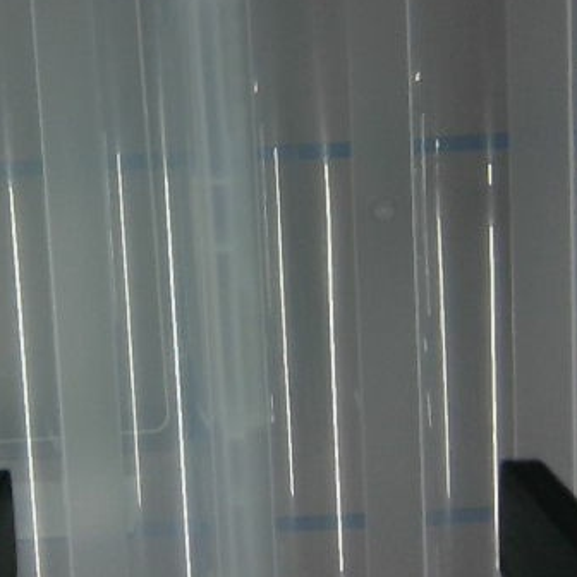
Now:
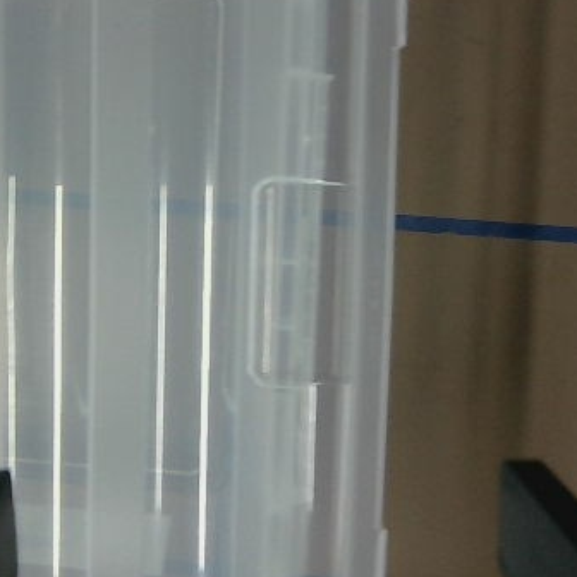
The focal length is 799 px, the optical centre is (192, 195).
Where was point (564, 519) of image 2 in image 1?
on the gripper
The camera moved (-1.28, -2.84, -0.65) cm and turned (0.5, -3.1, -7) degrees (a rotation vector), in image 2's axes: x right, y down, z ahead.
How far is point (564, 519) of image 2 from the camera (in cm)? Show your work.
Match in image 1: it moves with the camera, so can't triangulate
Depth ≈ 12.2 cm
